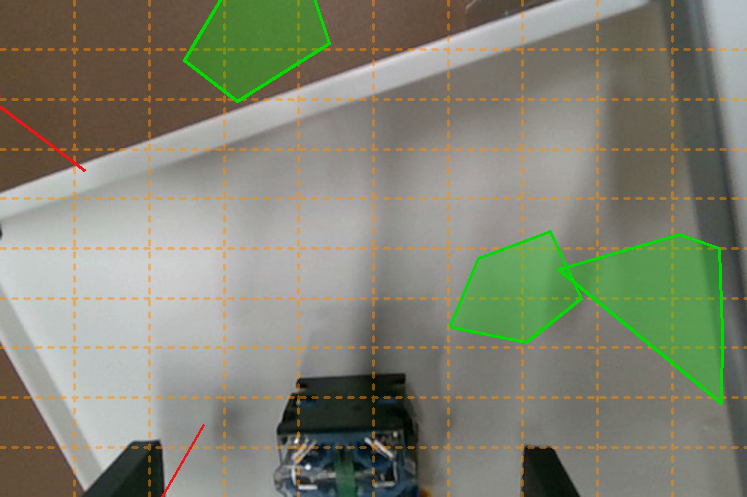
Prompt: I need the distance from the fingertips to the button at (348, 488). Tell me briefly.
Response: 0.3 inches away.

